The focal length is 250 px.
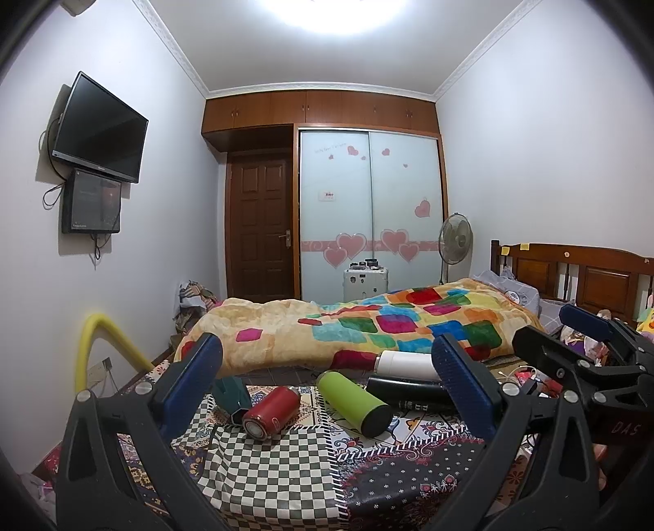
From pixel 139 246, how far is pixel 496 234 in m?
2.573

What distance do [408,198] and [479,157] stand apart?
854mm

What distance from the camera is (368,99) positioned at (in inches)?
88.61

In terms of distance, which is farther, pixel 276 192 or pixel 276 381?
pixel 276 192

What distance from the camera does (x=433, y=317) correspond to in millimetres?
1027

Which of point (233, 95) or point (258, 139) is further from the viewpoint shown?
point (258, 139)

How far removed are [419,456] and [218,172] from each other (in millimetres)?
3267

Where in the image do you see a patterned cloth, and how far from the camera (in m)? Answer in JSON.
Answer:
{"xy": [270, 470], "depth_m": 0.260}

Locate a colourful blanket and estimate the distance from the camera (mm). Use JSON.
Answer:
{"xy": [368, 326], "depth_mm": 947}

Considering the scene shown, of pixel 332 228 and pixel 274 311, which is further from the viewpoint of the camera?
pixel 332 228

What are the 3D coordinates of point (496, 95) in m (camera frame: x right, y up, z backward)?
(1.286, 1.273, -1.264)

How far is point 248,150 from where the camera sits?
9.344 ft

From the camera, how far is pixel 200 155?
2.249m

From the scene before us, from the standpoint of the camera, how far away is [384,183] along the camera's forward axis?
235.2 centimetres

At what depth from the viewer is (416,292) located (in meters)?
1.331

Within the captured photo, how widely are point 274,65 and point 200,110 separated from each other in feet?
2.983

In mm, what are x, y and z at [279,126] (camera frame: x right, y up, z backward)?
(-494, 1390, -2254)

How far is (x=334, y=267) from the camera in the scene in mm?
2409

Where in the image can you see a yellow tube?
(84, 346)

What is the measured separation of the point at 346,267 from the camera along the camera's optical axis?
2.412m
